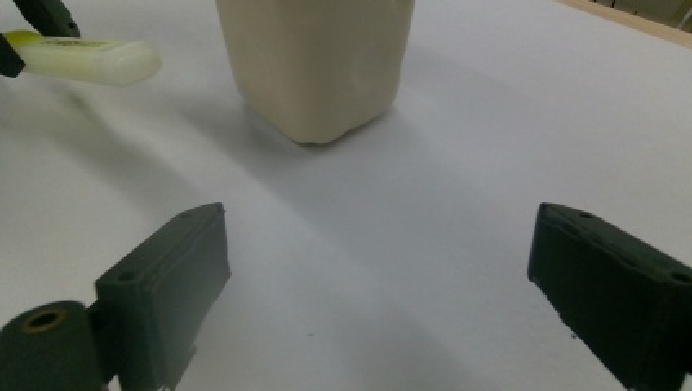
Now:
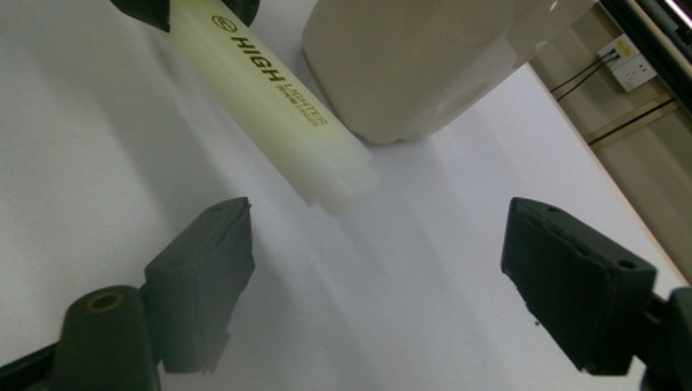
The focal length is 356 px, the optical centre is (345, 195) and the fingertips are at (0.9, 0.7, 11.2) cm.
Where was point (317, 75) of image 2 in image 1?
[264, 117]
